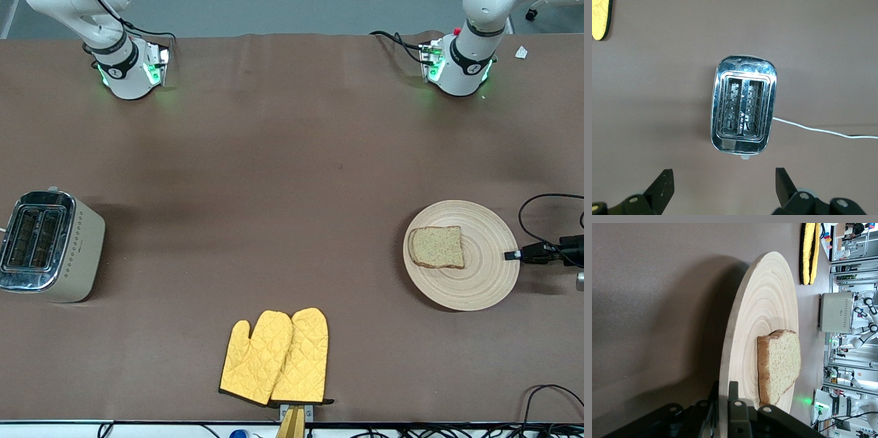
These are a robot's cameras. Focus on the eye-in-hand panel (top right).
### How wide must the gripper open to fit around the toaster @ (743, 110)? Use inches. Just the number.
6.1

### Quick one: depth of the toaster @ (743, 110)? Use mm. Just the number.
429

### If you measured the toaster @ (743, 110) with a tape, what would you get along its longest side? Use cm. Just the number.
24.5

